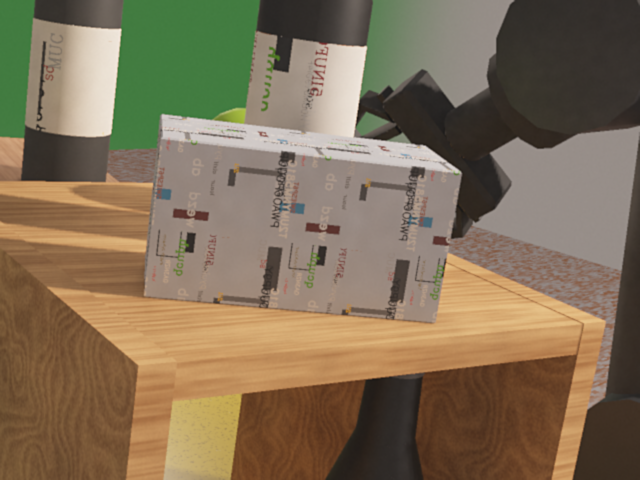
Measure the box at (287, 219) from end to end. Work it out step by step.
Actual size ≈ 13.5 cm
Edge pixels: (151, 205), (450, 237)
Apparent size = √((450 - 151)² + (237 - 205)²) = 301 px
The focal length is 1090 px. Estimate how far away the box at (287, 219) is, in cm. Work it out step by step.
Distance = focal length × actual size / apparent size = 1090 × 13.5 / 301 = 48.9 cm
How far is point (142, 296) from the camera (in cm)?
48.4
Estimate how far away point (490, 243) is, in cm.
526.3
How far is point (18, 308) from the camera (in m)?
0.506
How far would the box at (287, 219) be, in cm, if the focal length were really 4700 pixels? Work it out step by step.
Distance = focal length × actual size / apparent size = 4700 × 13.5 / 301 = 210.8 cm
